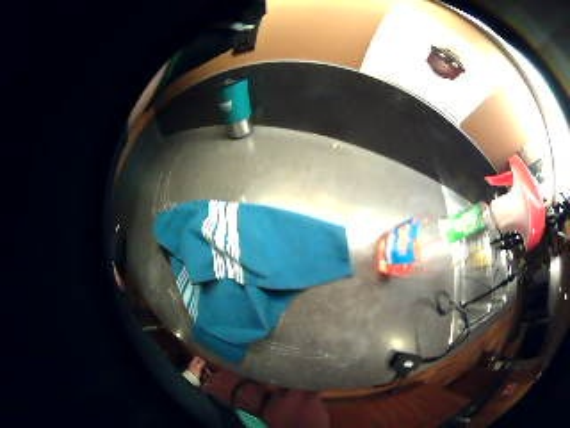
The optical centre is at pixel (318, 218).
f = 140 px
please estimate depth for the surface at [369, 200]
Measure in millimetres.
299 mm
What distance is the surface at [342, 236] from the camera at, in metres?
0.26 m
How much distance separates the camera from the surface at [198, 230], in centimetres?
22 cm
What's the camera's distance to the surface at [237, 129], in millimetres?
320 mm
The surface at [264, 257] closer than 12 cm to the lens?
no
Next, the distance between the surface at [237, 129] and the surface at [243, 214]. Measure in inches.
11 in
